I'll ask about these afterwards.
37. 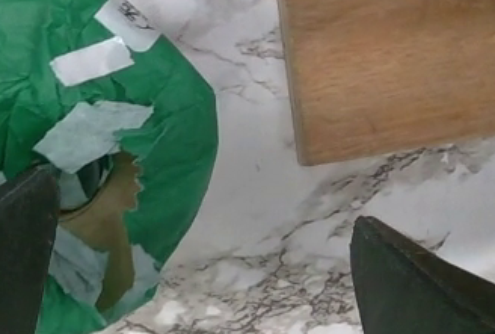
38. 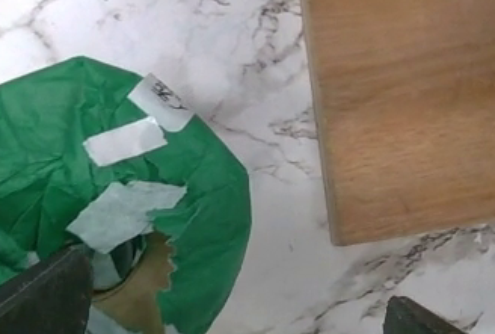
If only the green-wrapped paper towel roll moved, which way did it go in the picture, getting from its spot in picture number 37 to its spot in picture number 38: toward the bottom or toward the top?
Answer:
Toward the bottom
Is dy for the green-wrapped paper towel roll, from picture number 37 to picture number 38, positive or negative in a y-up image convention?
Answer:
Negative
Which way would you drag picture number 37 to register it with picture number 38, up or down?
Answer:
Down
